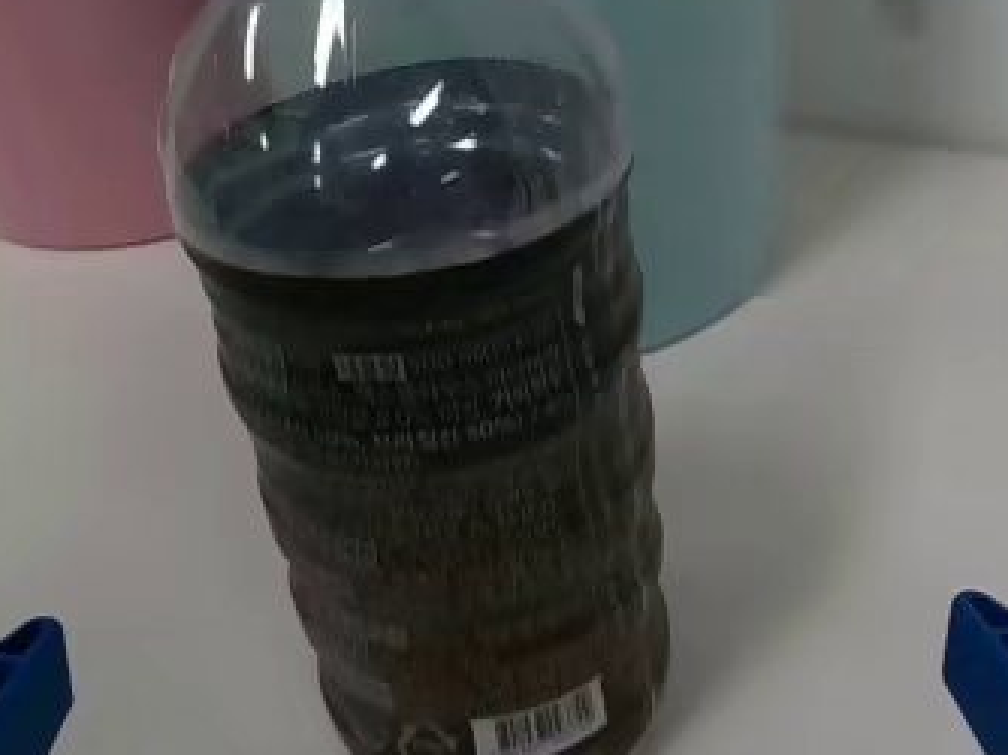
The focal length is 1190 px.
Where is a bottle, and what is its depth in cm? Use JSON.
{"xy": [405, 206], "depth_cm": 15.1}
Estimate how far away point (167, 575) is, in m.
0.282
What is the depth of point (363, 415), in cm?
16.4
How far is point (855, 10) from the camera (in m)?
0.408
